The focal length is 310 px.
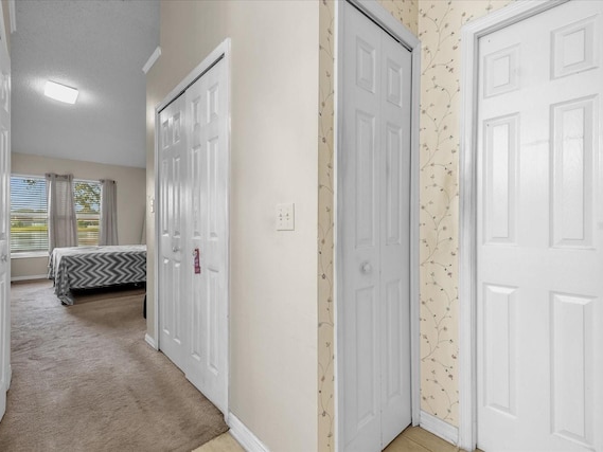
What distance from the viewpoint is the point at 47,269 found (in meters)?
6.11

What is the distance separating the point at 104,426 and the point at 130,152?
5.94 meters

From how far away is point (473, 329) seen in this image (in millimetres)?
1533

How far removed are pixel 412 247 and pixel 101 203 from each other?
7131mm

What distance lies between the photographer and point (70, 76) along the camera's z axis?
148 inches

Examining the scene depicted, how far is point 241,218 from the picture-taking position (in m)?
1.59

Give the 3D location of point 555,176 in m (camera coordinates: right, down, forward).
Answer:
(1.08, -0.21, 1.33)

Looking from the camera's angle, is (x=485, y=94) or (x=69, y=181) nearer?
(x=485, y=94)

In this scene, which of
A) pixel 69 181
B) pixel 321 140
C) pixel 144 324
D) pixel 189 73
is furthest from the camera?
pixel 69 181

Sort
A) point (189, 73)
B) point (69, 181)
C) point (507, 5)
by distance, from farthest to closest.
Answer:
point (69, 181) → point (189, 73) → point (507, 5)

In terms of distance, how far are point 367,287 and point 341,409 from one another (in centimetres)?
50

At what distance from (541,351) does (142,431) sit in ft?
6.51

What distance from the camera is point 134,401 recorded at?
6.20 feet

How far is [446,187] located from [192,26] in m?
1.89

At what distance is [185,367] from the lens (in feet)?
7.19

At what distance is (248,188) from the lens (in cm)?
153

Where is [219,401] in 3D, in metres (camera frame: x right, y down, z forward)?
(-0.48, 1.02, 1.80)

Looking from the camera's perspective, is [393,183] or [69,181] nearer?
[393,183]

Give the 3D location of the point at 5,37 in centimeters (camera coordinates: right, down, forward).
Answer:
(-181, -115, 188)

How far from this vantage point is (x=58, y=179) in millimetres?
6164

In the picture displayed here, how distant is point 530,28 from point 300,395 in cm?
187

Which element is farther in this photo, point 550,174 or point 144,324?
point 144,324

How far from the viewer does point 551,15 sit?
133cm
